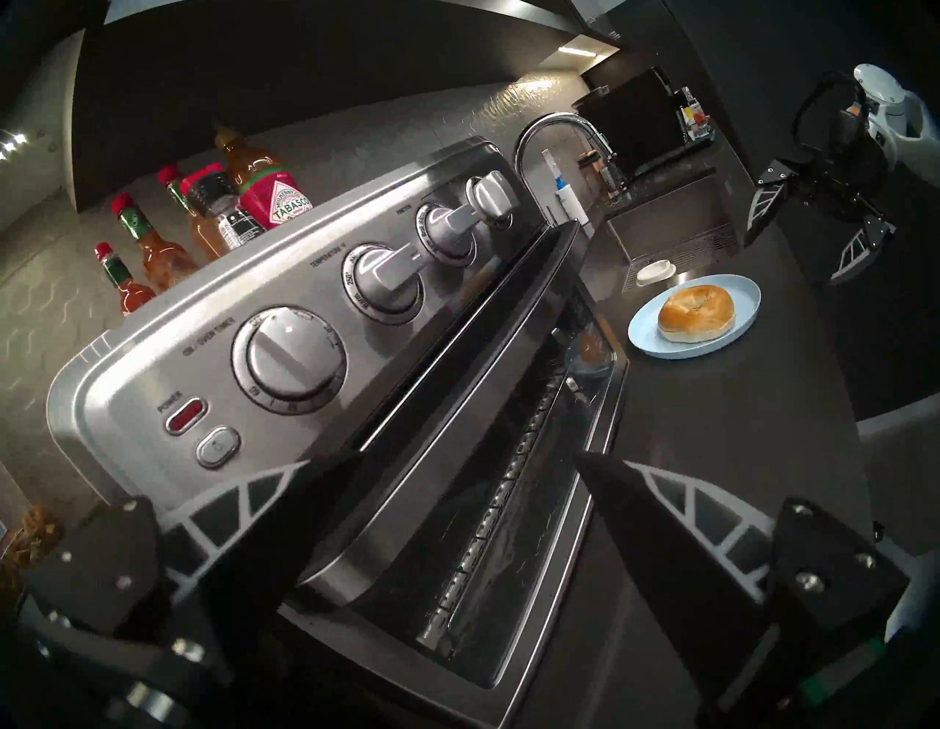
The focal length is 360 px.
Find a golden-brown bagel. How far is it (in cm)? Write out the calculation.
Location: (696, 312)
Endpoints: (658, 319), (734, 308)
Span in pixels = √((734 − 658)² + (319 − 308)²) = 77 px
True span ≈ 9.5 cm
Depth = focal length × true span ÷ span in pixels = 360 × 9.5 ÷ 77 = 44.4 cm
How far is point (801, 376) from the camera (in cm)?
30.6
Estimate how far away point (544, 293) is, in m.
0.224
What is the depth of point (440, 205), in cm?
24.7
